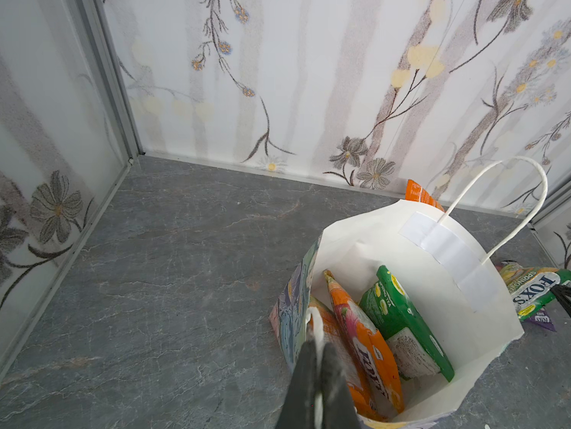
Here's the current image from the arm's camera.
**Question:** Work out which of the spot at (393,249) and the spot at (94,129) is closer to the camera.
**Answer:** The spot at (393,249).

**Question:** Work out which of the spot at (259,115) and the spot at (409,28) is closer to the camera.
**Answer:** The spot at (409,28).

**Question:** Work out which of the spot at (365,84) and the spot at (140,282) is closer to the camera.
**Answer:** The spot at (140,282).

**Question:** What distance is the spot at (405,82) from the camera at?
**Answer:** 50.6 centimetres.

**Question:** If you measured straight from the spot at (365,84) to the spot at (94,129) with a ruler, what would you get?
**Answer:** 53.1 centimetres.

